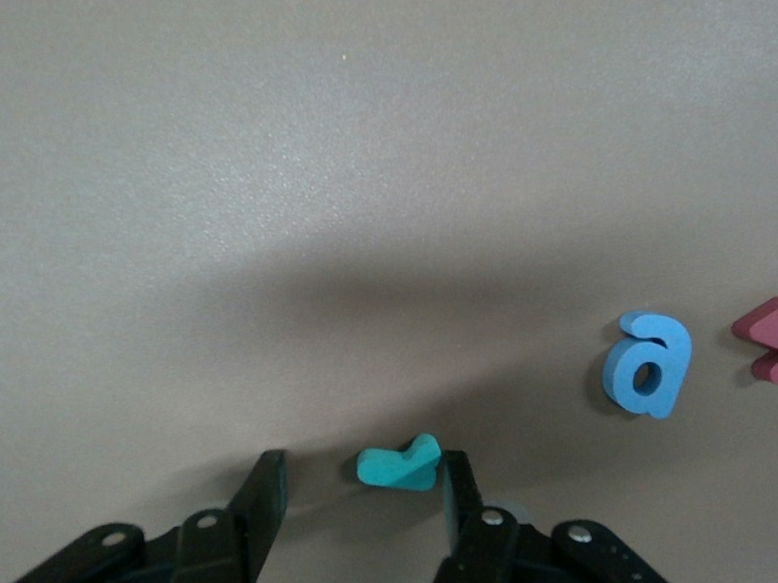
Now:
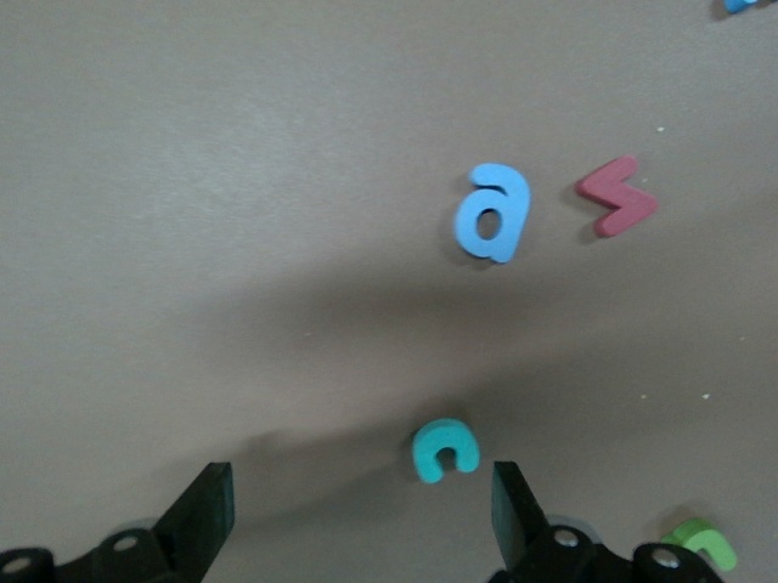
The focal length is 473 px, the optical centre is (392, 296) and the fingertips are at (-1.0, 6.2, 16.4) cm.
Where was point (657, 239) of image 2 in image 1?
out of view
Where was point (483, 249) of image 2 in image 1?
[640, 405]
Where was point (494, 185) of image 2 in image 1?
[653, 337]
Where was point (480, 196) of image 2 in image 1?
[639, 349]
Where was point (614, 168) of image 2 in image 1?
out of view
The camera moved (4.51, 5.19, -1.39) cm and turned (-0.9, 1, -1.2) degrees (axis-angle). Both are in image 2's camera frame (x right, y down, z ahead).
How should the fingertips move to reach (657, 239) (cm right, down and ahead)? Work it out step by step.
In image 1: out of view, so can't triangulate
Depth by eye ≈ 18.1 cm
Right of the camera = (x - centre x) * depth / focal length = (657 - 392) * 18.1 / 473 = 10.1 cm
Down from the camera = (y - centre y) * depth / focal length = (239 - 296) * 18.1 / 473 = -2.2 cm
Offset = (right, down, depth) - fingertips = (10.1, -2.2, 18.1) - (-1.0, 6.2, 16.4) = (11.1, -8.4, 1.7) cm
Would the fingertips close on that exact spot? no
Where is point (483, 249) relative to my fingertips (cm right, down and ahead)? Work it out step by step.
In image 1: (640, 405)
Lens distortion: small
Without the rotation = (640, 405) rotated by (0.9, -1, 1.2) degrees = (626, 401)
Disparity in y = 401 - 249 = 152 px
Pixels from centre = 401 - 296 = 105 px
Depth = (focal length * move down - pixels from centre * move ahead) / disparity = (473 * 5.19 - 105 * (-1.39)) / 152 = (2454.87 - (-145.95)) / 152 = 2600.82 / 152 = 17.1 cm
Right of the camera = (x - centre x) * depth / focal length = (483 - 392) * 17.1 / 473 = 3.3 cm
Down from the camera = (y - centre y) * depth / focal length = (249 - 296) * 17.1 / 473 = -1.7 cm
Offset = (right, down, depth) - fingertips = (3.3, -1.7, 17.1) - (-1.0, 6.2, 16.4) = (4.3, -7.9, 0.7) cm
Would the fingertips close on that exact spot? no
